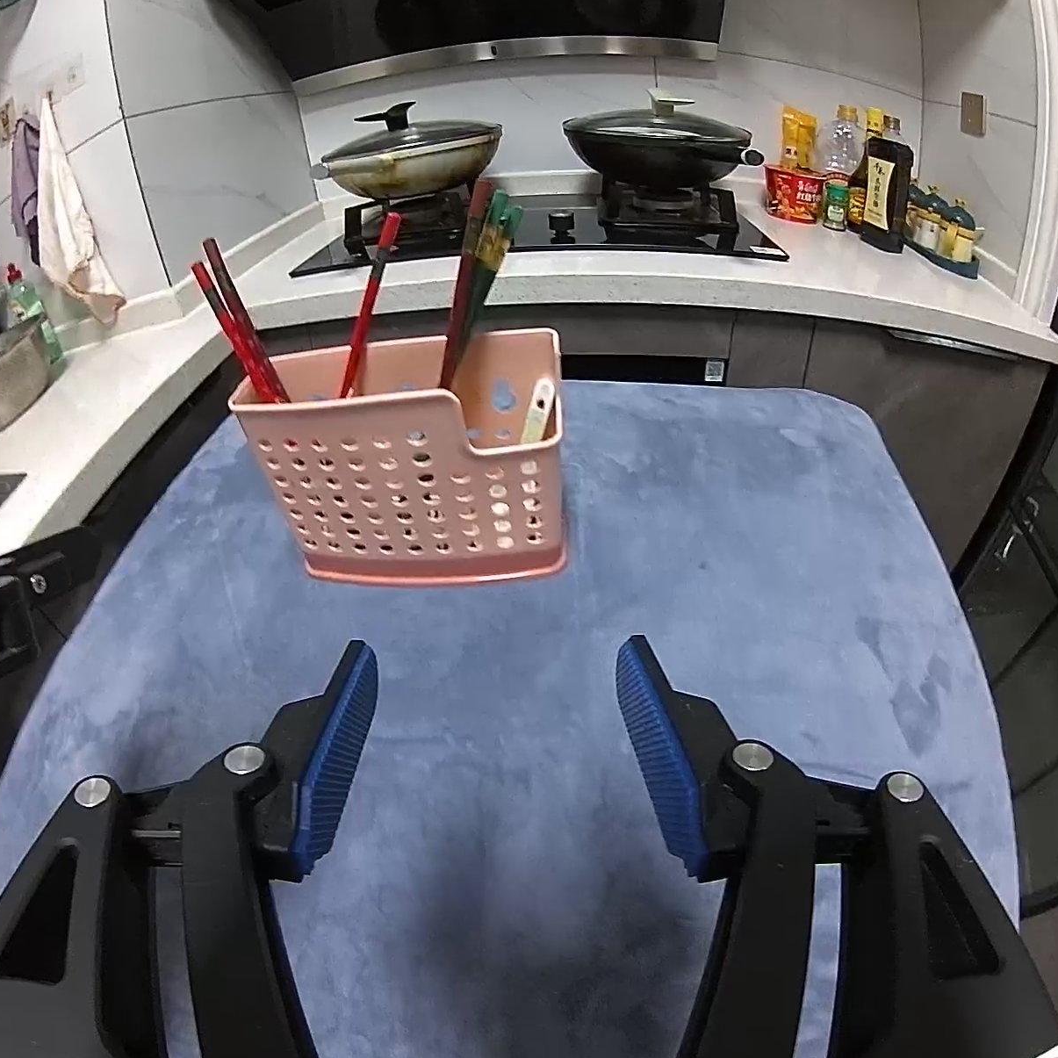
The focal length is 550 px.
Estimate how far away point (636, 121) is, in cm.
67.8
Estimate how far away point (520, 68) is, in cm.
84.0
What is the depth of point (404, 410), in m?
0.266
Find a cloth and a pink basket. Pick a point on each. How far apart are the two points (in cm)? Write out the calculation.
Cloth: pixel (500, 909), depth ≈ 21.1 cm
Pink basket: pixel (398, 485), depth ≈ 30.4 cm
Gap in the image plane ≈ 21.2 cm
Depth gap = 30.4 - 21.1 = 9.3 cm
Distance = √(gap in the image plane² + depth gap²) = √(21.2² + 9.3²) = 23.2 cm
